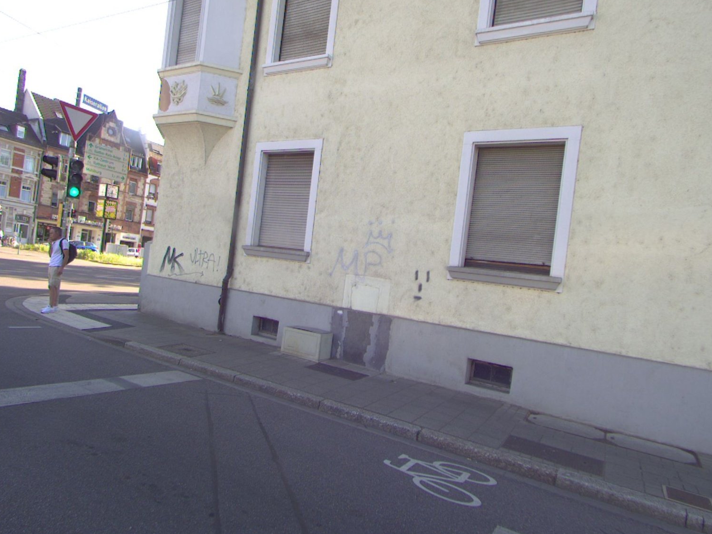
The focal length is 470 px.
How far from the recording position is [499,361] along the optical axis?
6.42 metres

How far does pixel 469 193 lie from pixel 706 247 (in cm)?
283

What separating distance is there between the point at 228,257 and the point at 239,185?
53.6 inches

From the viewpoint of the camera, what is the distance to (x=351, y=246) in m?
7.75

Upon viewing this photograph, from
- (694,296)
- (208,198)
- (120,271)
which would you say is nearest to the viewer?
(694,296)

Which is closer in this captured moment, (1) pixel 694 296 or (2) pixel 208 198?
(1) pixel 694 296

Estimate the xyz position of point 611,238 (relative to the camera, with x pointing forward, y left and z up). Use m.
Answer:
(5.96, -3.17, 0.34)

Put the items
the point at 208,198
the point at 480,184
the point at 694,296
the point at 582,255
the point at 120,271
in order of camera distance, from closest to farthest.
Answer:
the point at 694,296
the point at 582,255
the point at 480,184
the point at 208,198
the point at 120,271

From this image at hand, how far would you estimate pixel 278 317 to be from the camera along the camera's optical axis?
27.2 feet

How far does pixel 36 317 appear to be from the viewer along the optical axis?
344 inches

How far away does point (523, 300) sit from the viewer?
252 inches

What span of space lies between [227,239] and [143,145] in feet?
221

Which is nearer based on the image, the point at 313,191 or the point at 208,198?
the point at 313,191

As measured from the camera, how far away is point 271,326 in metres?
8.64

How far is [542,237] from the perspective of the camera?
648 cm

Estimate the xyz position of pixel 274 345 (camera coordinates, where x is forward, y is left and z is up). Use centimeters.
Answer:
(826, 146, -135)

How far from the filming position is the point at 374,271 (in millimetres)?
7507

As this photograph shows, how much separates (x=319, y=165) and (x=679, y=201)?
5.17m

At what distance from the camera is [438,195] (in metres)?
7.06

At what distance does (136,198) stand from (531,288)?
6735cm

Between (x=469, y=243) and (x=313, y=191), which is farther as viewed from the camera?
(x=313, y=191)

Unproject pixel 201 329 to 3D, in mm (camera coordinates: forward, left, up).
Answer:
(9176, 3080, -1192)

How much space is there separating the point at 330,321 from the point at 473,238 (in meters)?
2.62
